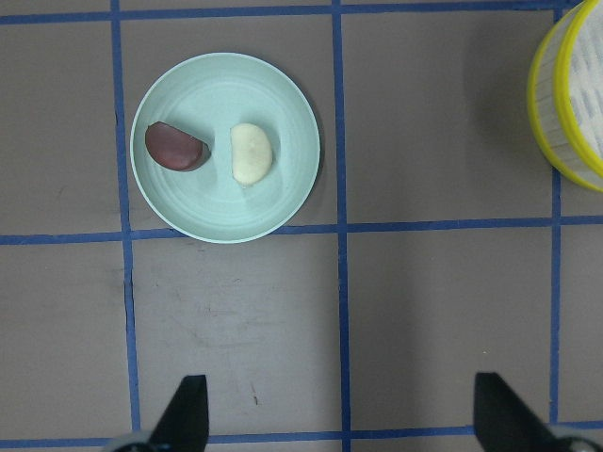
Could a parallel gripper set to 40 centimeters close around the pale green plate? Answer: yes
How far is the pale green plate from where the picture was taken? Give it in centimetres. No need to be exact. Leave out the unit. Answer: 48
